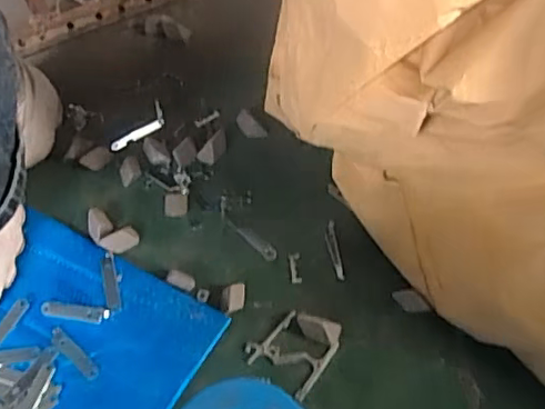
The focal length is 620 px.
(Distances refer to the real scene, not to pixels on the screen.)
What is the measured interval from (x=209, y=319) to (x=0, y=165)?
18.2 cm

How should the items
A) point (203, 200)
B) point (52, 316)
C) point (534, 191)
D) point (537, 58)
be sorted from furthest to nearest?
point (203, 200) → point (52, 316) → point (534, 191) → point (537, 58)

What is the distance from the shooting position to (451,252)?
18.42 inches

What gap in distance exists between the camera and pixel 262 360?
463 millimetres

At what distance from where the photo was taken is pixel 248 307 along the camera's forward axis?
1.592 feet

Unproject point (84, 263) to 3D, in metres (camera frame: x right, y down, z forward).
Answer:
(-0.154, 0.049, 0.506)

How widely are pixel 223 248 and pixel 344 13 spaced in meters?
0.235

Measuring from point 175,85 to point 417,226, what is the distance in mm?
283

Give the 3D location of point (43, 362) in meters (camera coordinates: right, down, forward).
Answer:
(-0.171, 0.118, 0.461)

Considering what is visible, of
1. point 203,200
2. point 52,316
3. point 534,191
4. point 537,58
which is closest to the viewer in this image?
point 537,58

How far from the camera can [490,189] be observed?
1.520 ft

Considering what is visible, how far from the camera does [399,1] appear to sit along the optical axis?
33.6 centimetres

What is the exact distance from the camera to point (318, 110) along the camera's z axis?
396 mm

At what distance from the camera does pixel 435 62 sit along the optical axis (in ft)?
1.226

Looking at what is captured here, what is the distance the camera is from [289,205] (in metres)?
0.544

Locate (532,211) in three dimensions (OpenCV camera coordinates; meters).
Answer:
(0.182, 0.005, 0.434)

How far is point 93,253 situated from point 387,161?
0.820ft

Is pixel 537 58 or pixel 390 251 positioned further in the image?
pixel 390 251

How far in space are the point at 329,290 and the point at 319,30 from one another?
0.688 ft

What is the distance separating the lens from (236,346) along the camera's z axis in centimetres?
47.0

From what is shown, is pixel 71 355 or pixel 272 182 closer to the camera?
pixel 71 355

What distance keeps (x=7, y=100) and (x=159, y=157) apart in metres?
0.167

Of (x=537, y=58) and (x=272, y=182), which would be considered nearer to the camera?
(x=537, y=58)
